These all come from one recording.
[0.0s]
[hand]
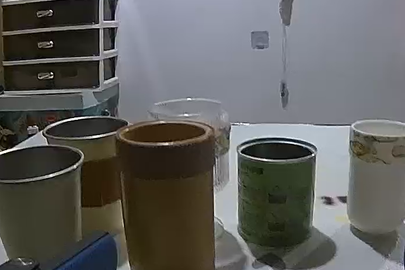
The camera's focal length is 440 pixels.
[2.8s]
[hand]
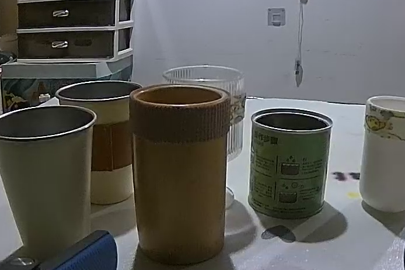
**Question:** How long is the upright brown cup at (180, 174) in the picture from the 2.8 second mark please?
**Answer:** 13.6 cm

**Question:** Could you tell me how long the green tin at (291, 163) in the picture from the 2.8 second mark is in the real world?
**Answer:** 10.7 cm

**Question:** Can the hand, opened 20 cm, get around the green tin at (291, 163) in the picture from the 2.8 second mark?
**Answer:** yes

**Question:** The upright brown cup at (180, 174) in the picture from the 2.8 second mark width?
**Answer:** 6.6 cm

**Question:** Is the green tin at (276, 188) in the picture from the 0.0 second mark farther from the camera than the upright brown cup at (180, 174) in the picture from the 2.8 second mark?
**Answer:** yes

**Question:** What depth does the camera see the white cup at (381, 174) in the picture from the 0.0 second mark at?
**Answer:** 37.9 cm

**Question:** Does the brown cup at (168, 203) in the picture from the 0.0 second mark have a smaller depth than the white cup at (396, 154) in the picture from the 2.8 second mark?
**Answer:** yes

